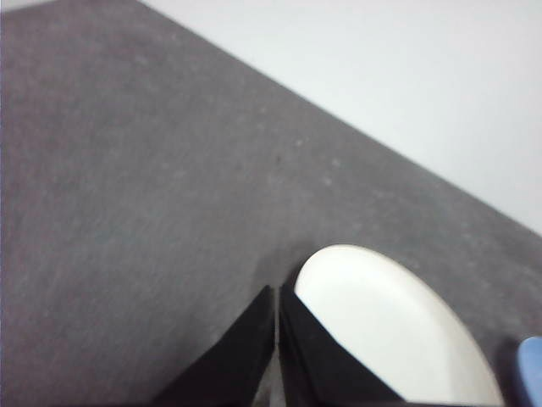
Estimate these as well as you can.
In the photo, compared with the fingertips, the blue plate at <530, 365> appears lower.
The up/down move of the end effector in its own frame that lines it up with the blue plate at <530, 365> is 23.6 cm down.
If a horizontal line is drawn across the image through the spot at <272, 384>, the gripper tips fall above it.
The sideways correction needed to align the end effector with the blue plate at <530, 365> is 27.1 cm right.
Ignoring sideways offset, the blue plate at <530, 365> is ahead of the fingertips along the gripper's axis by 22.2 cm.
